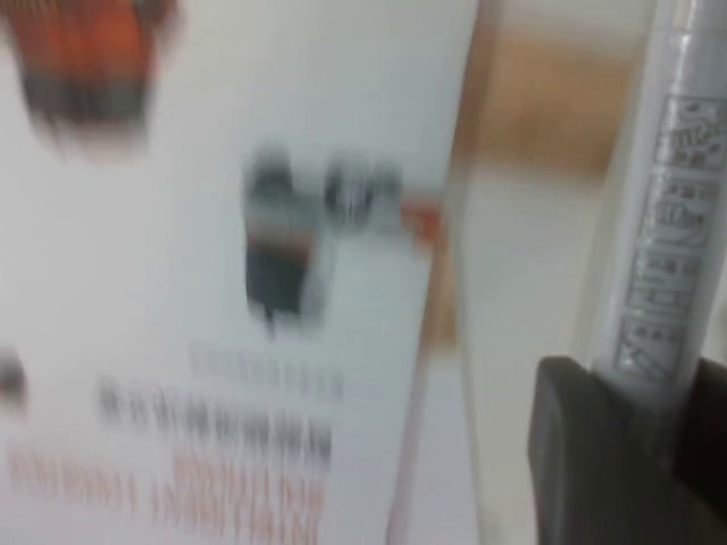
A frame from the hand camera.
Could you estimate how far the pen at <670, 193> is from the camera in millimeters? No need to be exact. Reply in plain English.
=> It's about 110 millimetres away.
hey which is further back, the spot at <671, 430> or the spot at <587, 468>
Reply in plain English.
=> The farther one is the spot at <671, 430>.
What depth does the camera see the spot at <715, 411> at in millimeters? No need to be exact. Reply in plain English.
=> Its depth is about 98 millimetres.
Please report the distance between the lens and the spot at <666, 359>. In millimeters, please. No need to be exact. Reply in plain English.
=> 111 millimetres from the camera.
Give me the depth of the spot at <649, 265>. In millimeters, please. No need to be exact. Reply in plain English.
=> The depth is 112 millimetres.
depth of the spot at <691, 102>
In millimeters, please. No need to be exact. Reply in plain English.
=> It's roughly 106 millimetres from the lens.
